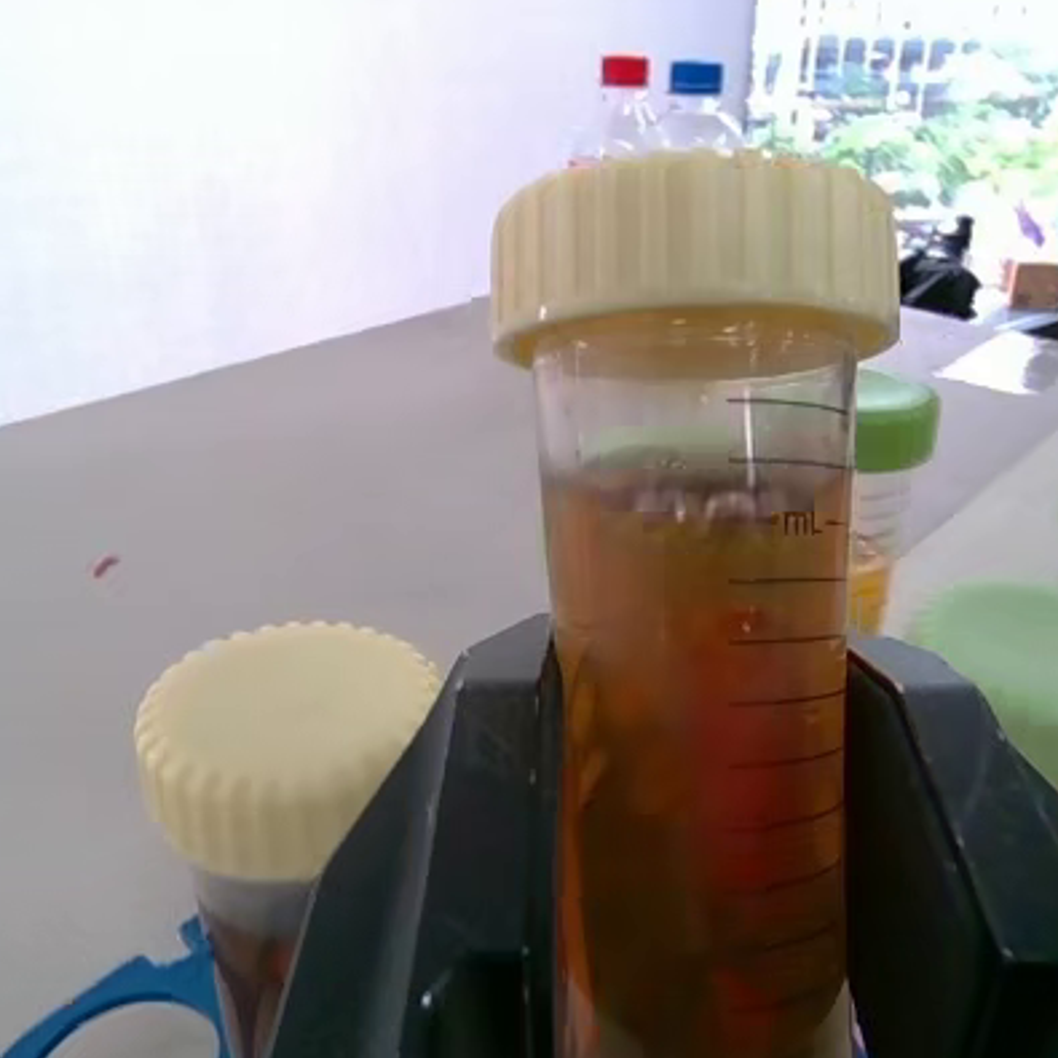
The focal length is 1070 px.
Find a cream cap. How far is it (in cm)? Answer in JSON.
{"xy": [274, 729], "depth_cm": 11.9}
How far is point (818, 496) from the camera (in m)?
0.08
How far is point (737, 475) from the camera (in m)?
0.08
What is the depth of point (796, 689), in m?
0.08
